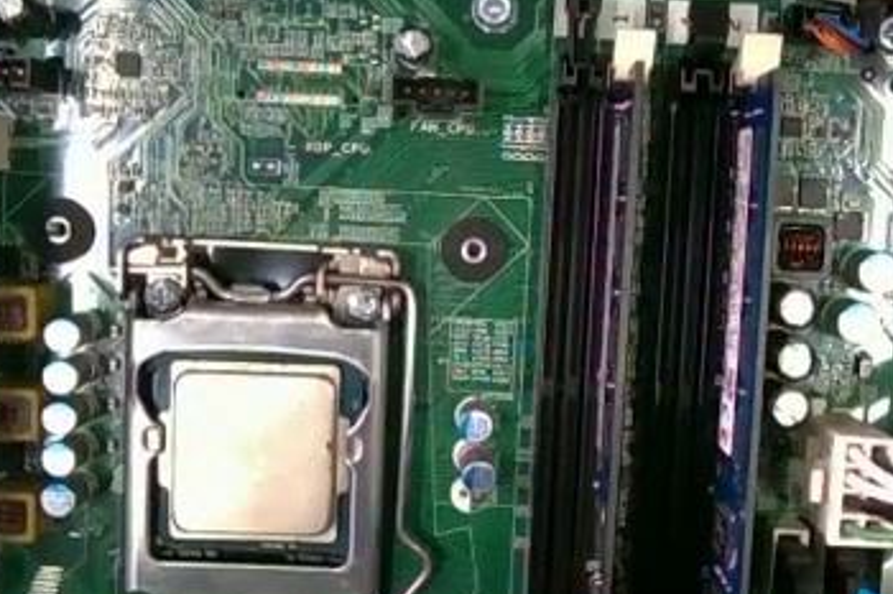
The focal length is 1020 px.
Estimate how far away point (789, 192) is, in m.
0.19
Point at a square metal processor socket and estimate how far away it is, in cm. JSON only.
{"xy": [253, 465], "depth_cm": 18.1}
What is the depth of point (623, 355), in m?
0.18
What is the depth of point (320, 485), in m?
0.18
